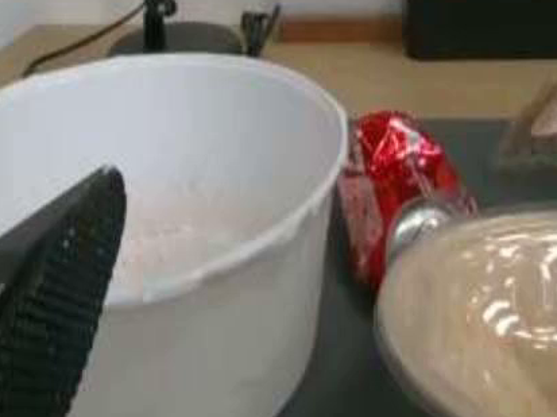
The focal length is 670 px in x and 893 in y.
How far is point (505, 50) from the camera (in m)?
0.73
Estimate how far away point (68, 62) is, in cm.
74.4
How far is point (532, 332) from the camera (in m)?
0.30
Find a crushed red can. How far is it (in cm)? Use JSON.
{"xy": [398, 165], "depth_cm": 45.6}
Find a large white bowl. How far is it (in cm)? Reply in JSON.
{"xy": [227, 149], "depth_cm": 44.0}
